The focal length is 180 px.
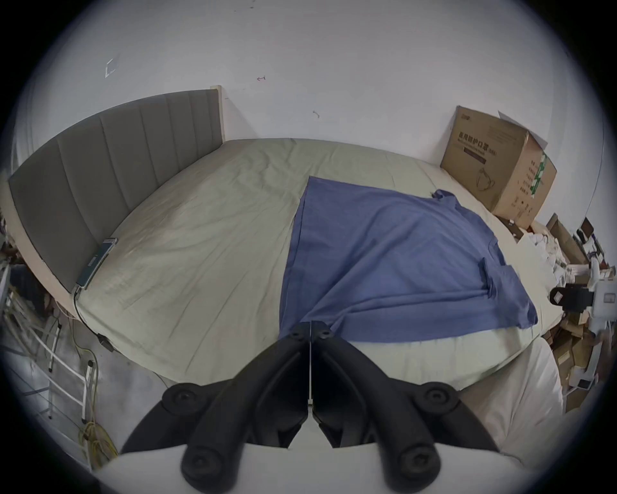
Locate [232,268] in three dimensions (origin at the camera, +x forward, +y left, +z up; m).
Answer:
(0.283, 0.125, -0.033)

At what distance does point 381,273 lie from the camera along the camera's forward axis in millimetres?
294

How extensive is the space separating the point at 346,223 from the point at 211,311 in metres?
0.309

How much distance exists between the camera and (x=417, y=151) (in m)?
0.990

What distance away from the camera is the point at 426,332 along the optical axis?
0.720 ft

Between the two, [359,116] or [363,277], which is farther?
[359,116]

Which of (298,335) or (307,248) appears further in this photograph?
(307,248)

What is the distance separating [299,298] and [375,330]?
11.5cm

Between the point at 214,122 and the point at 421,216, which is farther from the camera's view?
the point at 214,122

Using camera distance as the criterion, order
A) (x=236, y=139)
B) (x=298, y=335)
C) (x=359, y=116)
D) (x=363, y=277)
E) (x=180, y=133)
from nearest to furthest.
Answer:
(x=298, y=335) → (x=363, y=277) → (x=180, y=133) → (x=359, y=116) → (x=236, y=139)

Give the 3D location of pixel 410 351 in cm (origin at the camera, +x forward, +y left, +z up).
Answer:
(20.0, -13.9, -14.2)

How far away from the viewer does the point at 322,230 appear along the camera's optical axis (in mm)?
364

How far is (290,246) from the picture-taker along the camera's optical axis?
327 millimetres

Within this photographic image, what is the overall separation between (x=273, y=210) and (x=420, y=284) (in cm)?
34.0

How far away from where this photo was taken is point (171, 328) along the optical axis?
7.70 inches

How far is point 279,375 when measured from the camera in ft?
0.207

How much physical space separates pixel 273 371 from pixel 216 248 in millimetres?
297

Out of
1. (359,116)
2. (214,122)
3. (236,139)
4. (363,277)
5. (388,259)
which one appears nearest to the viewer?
(363,277)

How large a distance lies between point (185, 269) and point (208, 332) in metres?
0.131

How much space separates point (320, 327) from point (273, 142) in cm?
103.7

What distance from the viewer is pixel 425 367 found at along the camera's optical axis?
18.1 cm

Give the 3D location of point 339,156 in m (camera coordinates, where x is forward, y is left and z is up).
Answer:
(0.762, -0.140, 0.419)

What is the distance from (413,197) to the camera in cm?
52.9
